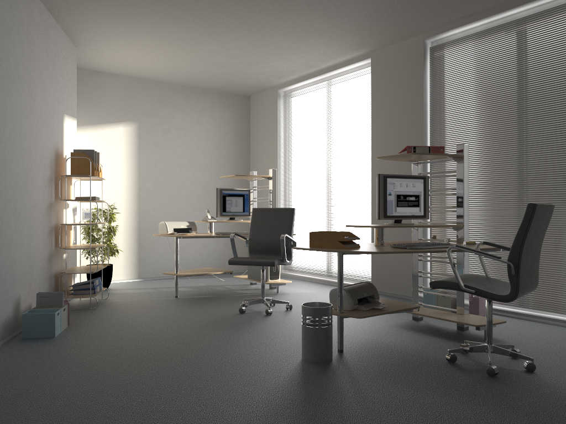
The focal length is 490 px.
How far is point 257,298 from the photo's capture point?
504 centimetres

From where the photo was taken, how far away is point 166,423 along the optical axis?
231 cm

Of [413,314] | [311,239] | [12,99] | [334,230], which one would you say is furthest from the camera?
[334,230]

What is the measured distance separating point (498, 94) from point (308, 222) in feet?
10.6

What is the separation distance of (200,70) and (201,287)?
301cm

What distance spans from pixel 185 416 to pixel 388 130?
438 cm

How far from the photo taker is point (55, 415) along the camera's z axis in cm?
239

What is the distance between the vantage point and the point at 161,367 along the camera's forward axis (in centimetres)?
314

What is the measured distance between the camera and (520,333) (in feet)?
13.1

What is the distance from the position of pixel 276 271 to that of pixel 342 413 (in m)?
3.69

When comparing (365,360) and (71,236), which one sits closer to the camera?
(365,360)

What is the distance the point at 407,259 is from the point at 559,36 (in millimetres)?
2673

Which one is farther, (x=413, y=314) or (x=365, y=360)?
(x=413, y=314)

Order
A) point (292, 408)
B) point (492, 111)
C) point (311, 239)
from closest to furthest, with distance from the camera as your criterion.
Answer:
point (292, 408), point (311, 239), point (492, 111)

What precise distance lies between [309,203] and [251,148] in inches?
64.8

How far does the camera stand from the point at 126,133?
7119 millimetres

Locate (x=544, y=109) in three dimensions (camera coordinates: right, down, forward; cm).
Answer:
(239, -93, 447)

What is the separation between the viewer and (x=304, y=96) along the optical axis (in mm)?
7273

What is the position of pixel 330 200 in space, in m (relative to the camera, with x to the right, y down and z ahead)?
(0.66, -0.16, 6.81)

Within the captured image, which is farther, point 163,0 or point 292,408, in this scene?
point 163,0

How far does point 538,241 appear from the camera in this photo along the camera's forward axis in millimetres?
3124

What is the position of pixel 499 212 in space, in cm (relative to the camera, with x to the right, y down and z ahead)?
(213, 0, 482)

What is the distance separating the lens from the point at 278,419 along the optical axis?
2347 millimetres
